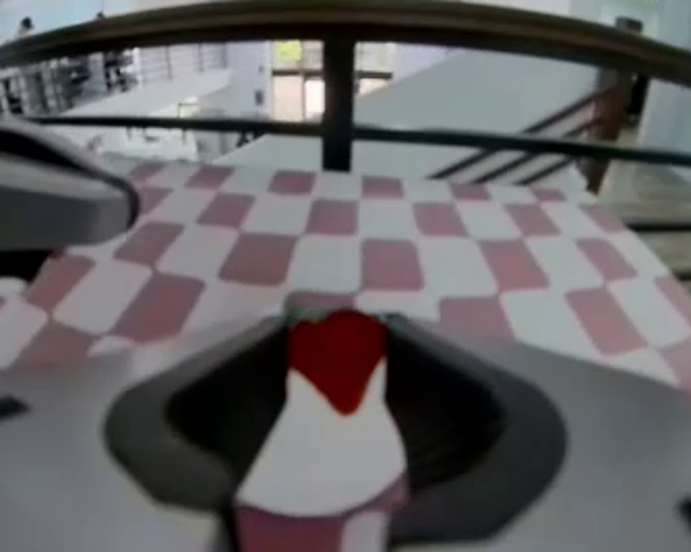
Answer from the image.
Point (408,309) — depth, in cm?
28.6 cm.
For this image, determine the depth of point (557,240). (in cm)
35.6 cm.
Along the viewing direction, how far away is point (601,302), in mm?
281 mm.
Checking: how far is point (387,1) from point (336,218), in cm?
34.6 cm.
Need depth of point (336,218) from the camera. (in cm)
38.4 cm.
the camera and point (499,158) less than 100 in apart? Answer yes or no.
Yes.
